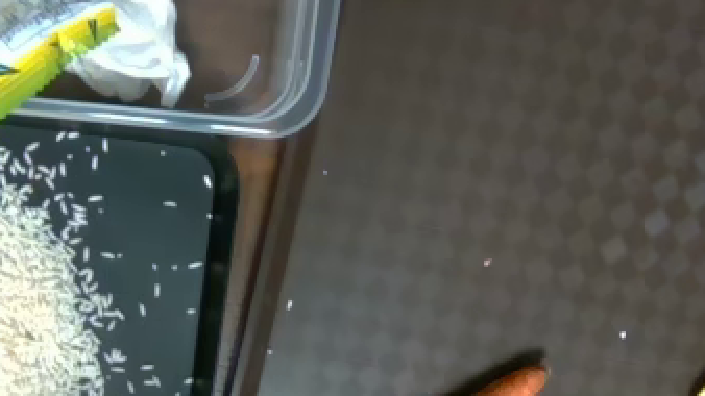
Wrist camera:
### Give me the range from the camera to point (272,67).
Around 32.5 cm.

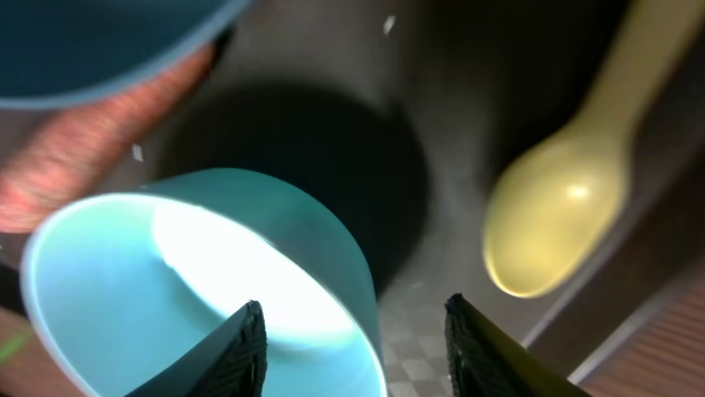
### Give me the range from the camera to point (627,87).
Around 9.4 cm.

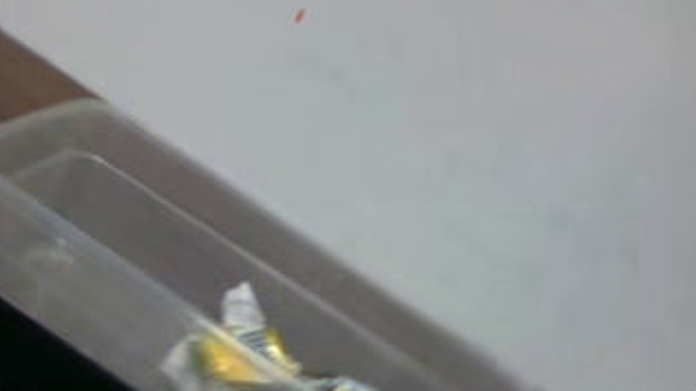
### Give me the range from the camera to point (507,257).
Around 63.2 cm.

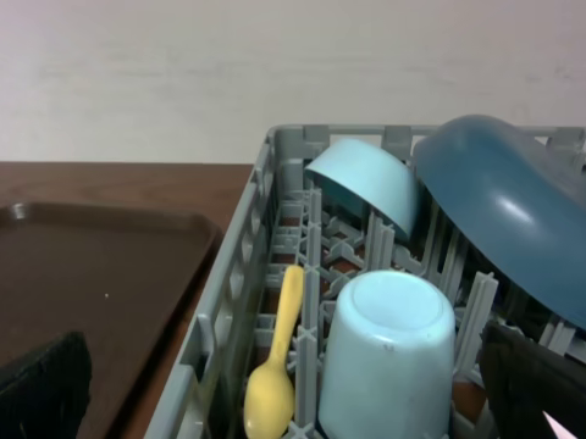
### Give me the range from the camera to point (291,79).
Around 55.9 cm.

